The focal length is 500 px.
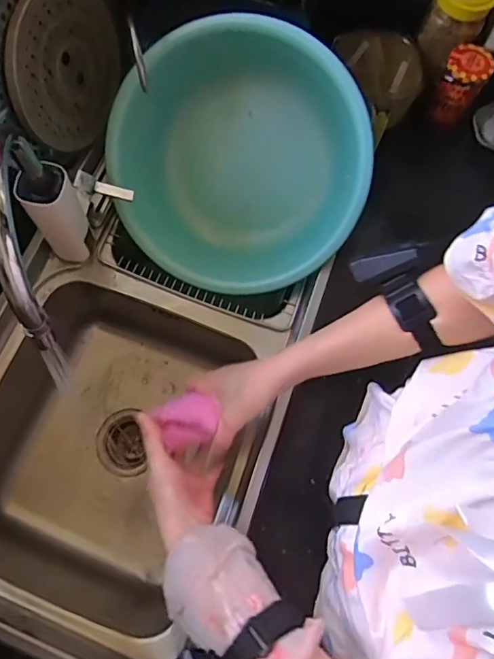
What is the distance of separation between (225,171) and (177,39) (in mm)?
201

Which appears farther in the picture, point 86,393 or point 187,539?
point 86,393

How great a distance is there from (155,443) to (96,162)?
18.17 inches

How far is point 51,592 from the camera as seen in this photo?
76.6 centimetres

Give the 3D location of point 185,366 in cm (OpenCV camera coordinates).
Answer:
(-11.5, 6.3, 91.7)

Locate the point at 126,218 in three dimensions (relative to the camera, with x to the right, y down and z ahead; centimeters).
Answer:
(-18.7, -17.3, 74.1)

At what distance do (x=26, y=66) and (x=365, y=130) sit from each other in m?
0.45

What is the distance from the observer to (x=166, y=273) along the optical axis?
0.77 metres

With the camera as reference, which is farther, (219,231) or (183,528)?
(219,231)

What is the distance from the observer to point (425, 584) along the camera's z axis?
40.0 centimetres

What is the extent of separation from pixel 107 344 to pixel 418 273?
0.59 meters

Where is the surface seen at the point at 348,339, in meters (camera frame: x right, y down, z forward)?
(0.103, 0.006, 0.525)

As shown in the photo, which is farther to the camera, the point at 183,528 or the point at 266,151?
the point at 266,151

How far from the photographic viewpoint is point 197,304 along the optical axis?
2.454 ft

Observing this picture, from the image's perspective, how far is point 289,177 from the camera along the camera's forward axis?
745 millimetres

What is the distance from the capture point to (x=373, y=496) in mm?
433

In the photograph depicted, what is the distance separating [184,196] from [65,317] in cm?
32.9

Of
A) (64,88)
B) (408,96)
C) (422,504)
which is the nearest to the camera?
(422,504)

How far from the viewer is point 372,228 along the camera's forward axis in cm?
110.7

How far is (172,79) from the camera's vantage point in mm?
680

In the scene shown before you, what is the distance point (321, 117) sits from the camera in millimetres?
682

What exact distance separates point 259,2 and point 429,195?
19.88 inches

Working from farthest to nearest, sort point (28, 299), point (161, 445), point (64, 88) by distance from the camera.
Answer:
1. point (64, 88)
2. point (161, 445)
3. point (28, 299)
